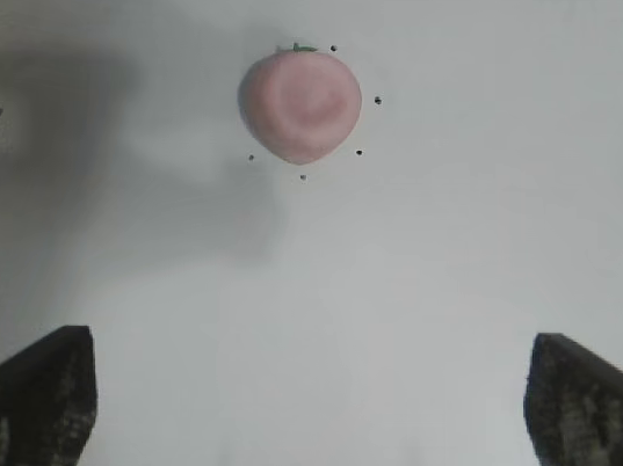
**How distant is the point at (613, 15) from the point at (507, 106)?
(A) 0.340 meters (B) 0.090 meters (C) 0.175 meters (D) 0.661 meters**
(B) 0.090 meters

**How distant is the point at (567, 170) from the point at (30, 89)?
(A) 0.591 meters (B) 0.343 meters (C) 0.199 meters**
(B) 0.343 meters

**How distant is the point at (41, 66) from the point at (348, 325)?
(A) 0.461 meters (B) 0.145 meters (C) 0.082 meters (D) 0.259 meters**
(D) 0.259 meters

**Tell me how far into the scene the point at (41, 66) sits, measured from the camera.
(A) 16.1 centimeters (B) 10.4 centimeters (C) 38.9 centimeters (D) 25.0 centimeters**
(C) 38.9 centimeters

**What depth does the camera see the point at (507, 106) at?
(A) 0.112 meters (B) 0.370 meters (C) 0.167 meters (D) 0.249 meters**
(B) 0.370 meters

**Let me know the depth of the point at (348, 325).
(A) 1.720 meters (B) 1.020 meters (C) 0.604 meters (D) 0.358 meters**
(D) 0.358 meters

